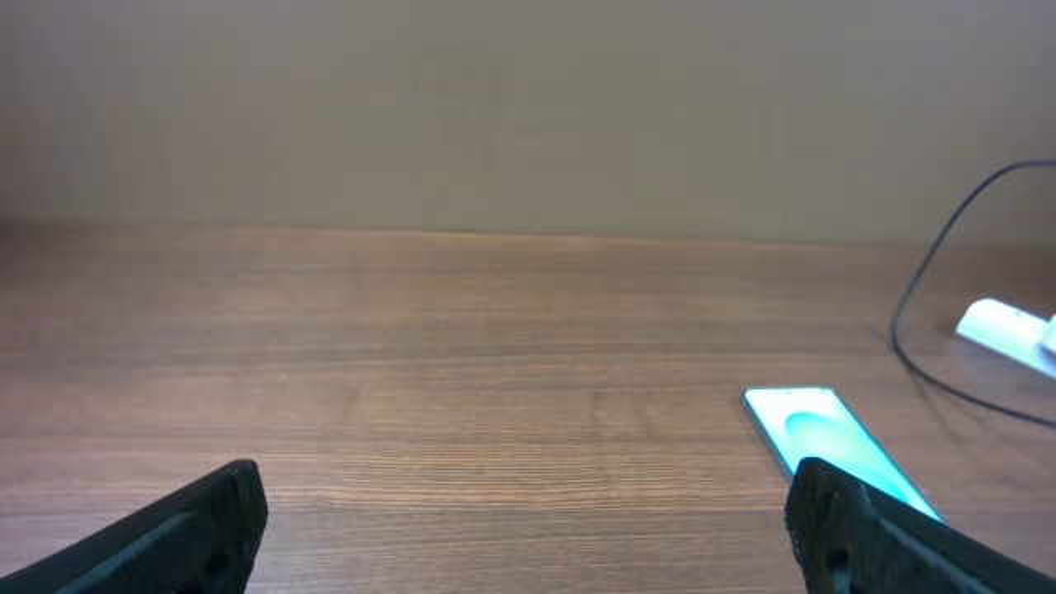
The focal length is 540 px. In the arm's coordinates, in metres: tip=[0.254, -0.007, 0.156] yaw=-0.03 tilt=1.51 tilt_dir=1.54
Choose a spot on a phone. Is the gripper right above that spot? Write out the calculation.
Phone: at (809, 426)
Spot straight below the gripper: below the image
Gap right in the image ≈ 0.201 m
Gap up in the image ≈ 0.204 m
Image right, in the arm's axes = (cos(yaw), sin(yaw)) = (cos(-0.03), sin(-0.03)) = (1.000, -0.030)
Image up, in the arm's axes = (-sin(yaw), cos(yaw)) = (0.030, 1.000)
Move = gap right · image right + gap up · image up = 0.201 · (1.000, -0.030) + 0.204 · (0.030, 1.000) = (0.207, 0.198) m
Goal = tip + move = (0.254, -0.007) + (0.207, 0.198) = (0.461, 0.191) m
Distance to move = √(0.207² + 0.198²) = 0.286 m
Lined up (within 0.02 m)? 0.286 ≥ 0.02, so no
